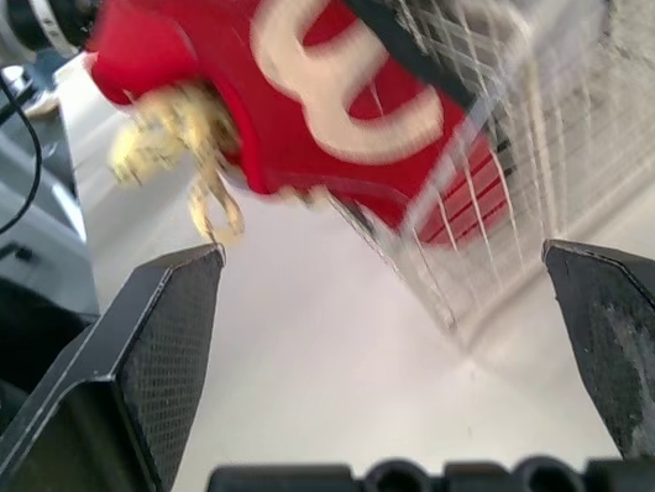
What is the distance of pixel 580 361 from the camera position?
0.09m

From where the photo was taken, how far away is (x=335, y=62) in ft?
0.44

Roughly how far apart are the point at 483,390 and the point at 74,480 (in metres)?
0.19

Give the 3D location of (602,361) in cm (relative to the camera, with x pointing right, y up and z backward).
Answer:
(4.8, -2.0, -8.1)

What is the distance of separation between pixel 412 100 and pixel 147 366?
109mm

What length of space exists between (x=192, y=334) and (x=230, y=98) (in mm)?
73

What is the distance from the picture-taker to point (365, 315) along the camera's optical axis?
264 mm

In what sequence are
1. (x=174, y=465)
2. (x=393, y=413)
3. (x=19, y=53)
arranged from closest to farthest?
(x=174, y=465) → (x=393, y=413) → (x=19, y=53)

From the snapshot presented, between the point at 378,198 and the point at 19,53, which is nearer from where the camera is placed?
the point at 378,198

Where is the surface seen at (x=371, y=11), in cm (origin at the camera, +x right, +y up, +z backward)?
(1.2, 6.5, -13.1)

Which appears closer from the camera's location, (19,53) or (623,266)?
(623,266)

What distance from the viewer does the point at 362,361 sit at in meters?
0.25

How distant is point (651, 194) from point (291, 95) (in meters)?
0.20

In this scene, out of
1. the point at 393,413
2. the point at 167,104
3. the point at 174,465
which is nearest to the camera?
the point at 174,465

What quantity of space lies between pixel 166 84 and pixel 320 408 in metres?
0.17

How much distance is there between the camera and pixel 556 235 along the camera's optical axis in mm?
246

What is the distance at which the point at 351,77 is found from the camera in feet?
0.45

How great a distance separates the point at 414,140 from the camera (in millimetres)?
149

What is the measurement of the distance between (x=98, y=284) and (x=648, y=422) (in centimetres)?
38.0

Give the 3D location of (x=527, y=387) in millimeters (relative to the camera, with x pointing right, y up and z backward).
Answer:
(89, -63, -211)

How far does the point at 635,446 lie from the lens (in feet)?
0.24

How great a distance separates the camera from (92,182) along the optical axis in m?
0.46

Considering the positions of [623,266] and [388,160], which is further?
[388,160]
